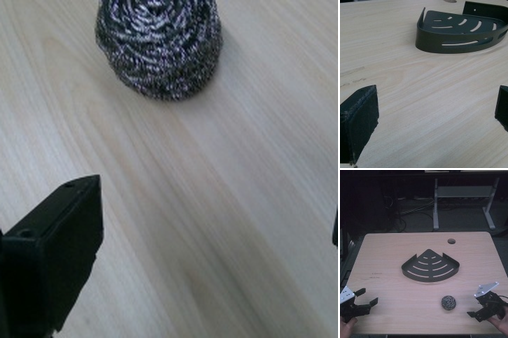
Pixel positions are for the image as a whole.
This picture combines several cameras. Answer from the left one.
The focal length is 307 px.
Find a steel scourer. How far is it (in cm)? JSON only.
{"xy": [160, 44], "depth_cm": 13.3}
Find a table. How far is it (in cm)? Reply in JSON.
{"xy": [284, 175], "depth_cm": 15.4}
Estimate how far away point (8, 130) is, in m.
0.16
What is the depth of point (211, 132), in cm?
16.1
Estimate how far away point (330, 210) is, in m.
0.15
